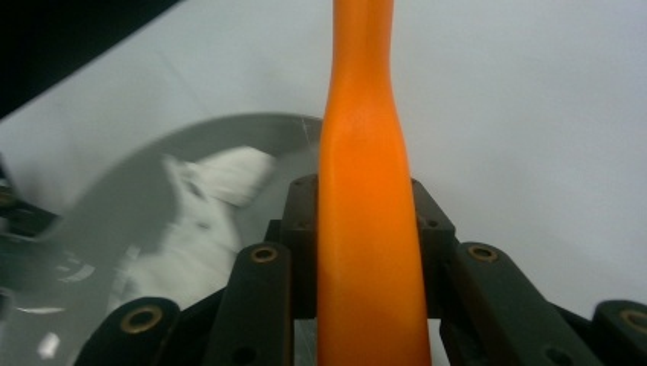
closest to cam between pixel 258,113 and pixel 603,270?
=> Pixel 603,270, by the look of it.
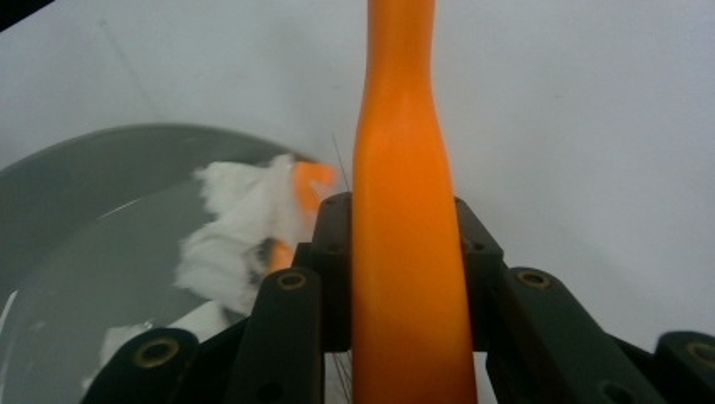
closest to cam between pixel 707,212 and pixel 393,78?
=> Pixel 393,78, by the look of it.
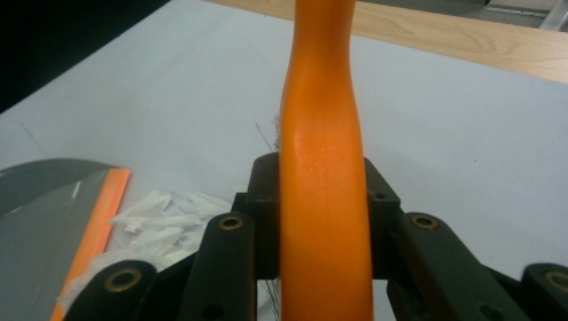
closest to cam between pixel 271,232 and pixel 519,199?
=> Pixel 271,232, by the look of it.
